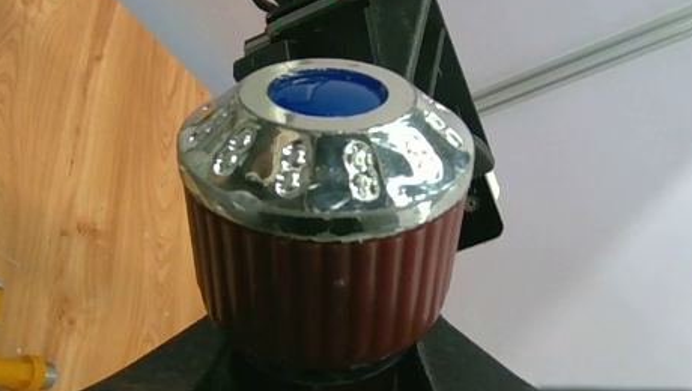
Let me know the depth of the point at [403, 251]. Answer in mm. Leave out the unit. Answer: 75
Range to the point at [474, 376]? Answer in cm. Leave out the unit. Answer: 8.4
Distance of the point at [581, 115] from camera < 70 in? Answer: yes
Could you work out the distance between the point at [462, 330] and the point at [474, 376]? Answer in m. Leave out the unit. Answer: 0.803
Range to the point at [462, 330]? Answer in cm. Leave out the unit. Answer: 85.9
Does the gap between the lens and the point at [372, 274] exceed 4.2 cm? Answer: yes
